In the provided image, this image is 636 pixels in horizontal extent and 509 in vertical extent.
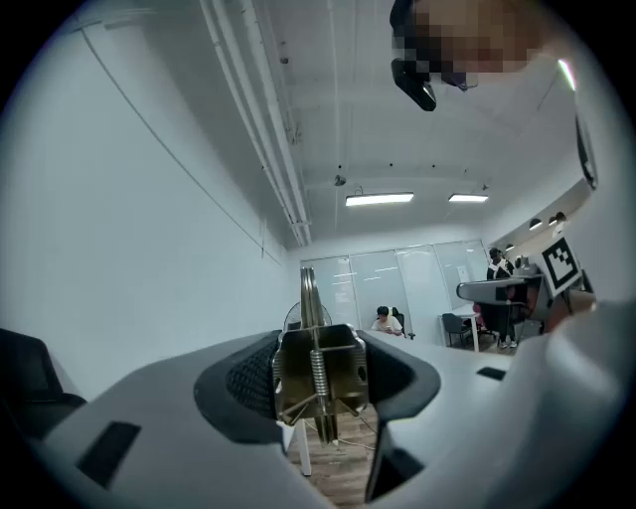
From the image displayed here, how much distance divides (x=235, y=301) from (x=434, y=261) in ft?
13.50

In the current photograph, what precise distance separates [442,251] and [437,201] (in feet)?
4.95

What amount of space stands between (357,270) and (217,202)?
2851 millimetres

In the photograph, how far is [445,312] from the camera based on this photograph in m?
2.72

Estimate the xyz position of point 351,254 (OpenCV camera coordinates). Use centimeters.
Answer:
(76.6, -4.9, 336.9)

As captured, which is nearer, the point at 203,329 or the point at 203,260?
the point at 203,329

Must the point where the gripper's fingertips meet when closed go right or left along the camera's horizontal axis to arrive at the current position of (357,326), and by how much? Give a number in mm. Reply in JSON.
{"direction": "right", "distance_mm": 796}

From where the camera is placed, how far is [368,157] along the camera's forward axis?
100.21 inches

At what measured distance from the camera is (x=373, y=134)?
83.17 inches

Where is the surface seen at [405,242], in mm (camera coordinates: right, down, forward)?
(2168, -347, 3370)

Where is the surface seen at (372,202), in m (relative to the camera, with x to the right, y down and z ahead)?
(0.942, -0.935, 2.430)

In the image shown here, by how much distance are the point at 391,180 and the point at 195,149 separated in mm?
3296

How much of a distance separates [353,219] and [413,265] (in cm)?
185.2

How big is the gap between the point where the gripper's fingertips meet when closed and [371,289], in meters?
3.24

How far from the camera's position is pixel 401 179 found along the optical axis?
277.7cm

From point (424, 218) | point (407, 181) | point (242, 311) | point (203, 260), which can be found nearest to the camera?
point (203, 260)

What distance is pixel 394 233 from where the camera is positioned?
3.47m

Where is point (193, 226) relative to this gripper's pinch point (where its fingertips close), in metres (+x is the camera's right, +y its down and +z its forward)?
(-0.852, -0.258, 0.728)

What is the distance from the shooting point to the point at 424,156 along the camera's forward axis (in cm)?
244.1

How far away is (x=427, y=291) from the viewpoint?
9.607 ft

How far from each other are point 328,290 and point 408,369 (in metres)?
3.15

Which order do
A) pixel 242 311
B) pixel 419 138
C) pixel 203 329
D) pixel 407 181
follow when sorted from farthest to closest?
pixel 407 181
pixel 419 138
pixel 242 311
pixel 203 329

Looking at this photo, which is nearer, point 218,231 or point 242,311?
point 218,231

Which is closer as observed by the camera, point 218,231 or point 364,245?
point 218,231

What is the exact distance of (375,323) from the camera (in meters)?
2.62

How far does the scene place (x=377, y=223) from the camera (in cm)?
358.2

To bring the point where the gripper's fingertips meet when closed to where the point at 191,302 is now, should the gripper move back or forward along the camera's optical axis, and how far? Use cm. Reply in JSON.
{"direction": "forward", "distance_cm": 63.4}
